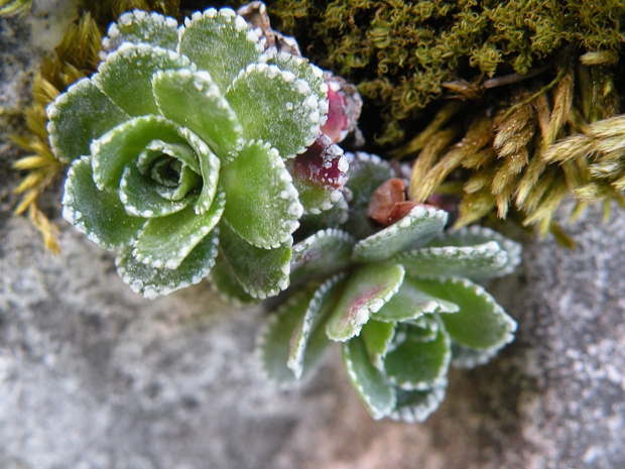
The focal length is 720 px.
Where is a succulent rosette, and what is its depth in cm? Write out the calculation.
Pixel: (195, 153)
Opposite edges: (114, 24), (279, 290)
Span in pixels = √((279 - 114)² + (290 - 24)²) = 313 px
Real span ≈ 2.8 cm
Depth = focal length · real span / span in pixels = 720 · 2.8 / 313 = 6.4 cm
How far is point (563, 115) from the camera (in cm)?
6.8
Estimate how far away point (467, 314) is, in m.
0.076
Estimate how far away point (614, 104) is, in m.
0.068
